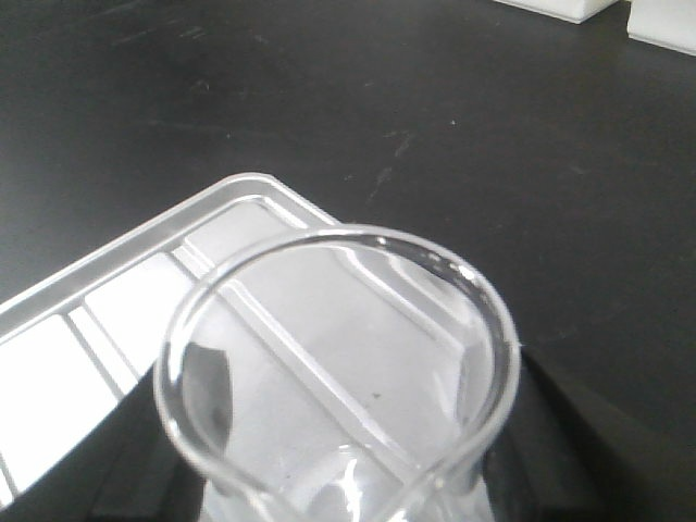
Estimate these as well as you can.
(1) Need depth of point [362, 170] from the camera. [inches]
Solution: 10.7 in.
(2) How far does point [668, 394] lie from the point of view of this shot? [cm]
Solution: Estimated at 17.4 cm.
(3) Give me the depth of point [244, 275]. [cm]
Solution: Close to 11.0 cm.
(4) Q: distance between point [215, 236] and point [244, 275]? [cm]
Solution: Around 13.2 cm, point to point.
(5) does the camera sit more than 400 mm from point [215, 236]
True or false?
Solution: false
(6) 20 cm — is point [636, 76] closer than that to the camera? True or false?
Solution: false
